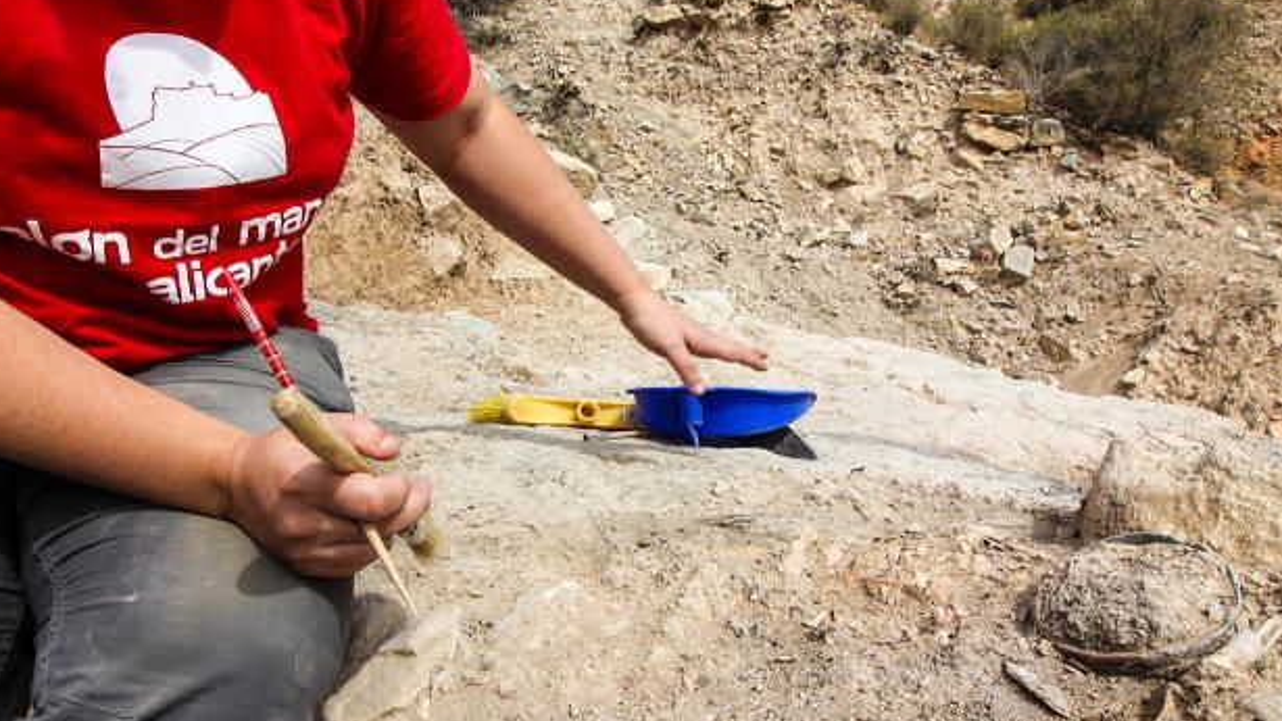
Tell me the depth offset from point (x=513, y=169) to the yellow and blue scoop located at (x=657, y=411). Use a full sentence. Along the optical axis, the yellow and blue scoop located at (x=657, y=411) lies beyond point (x=513, y=169) by 35.8 centimeters.
Estimate depth: the blue plastic dustpan. Use a full sentence. The depth of the blue plastic dustpan is 101.2 centimeters.
Looking at this photo, what's the depth of point (x=253, y=121)? Use a full sentence. The depth of point (x=253, y=121) is 49.6 centimeters.
